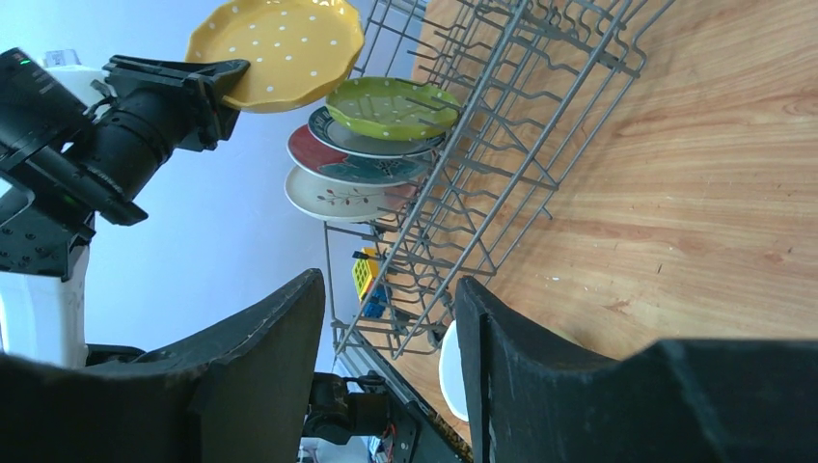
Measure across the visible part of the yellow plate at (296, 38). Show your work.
True size ~ 18.5 cm
Edges: (186, 56), (357, 56)
Size in pixels = 357 - 186 = 171 px
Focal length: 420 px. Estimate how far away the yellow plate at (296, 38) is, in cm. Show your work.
Depth = focal length * true size / size in pixels = 420 * 18.5 / 171 = 45.4 cm
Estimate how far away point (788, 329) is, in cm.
24.2
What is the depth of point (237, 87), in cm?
42.2
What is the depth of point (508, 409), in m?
0.07
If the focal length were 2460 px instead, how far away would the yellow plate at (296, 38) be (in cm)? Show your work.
Depth = focal length * true size / size in pixels = 2460 * 18.5 / 171 = 266.1 cm
